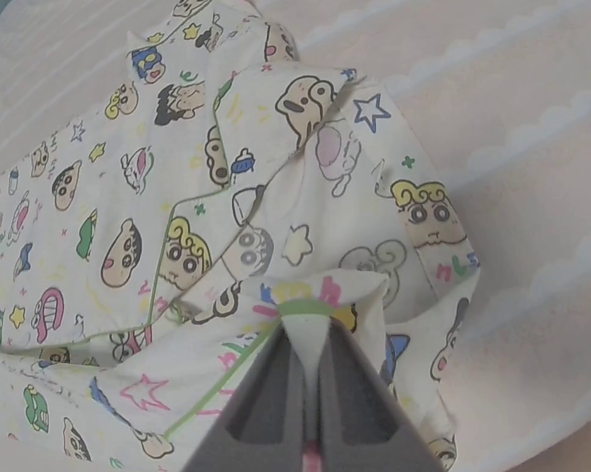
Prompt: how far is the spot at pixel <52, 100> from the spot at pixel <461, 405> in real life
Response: 21.2 in.

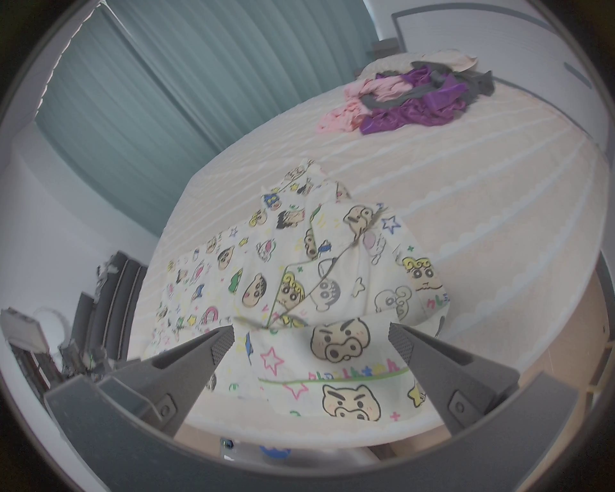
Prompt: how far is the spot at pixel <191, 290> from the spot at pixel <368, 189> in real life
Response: 16.5 in.

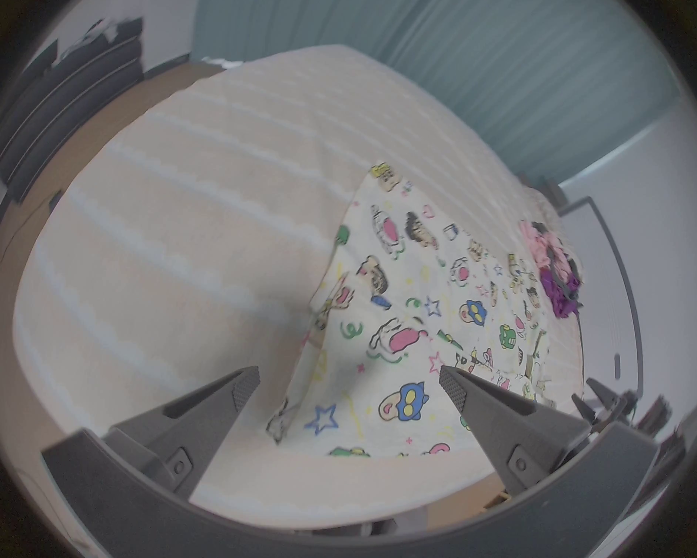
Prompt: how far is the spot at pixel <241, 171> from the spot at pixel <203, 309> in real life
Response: 5.8 in.

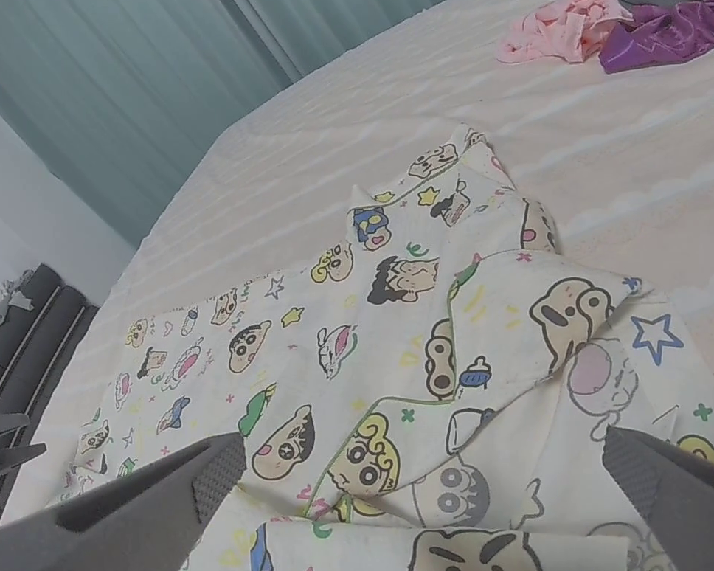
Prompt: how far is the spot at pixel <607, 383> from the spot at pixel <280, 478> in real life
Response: 7.4 in.

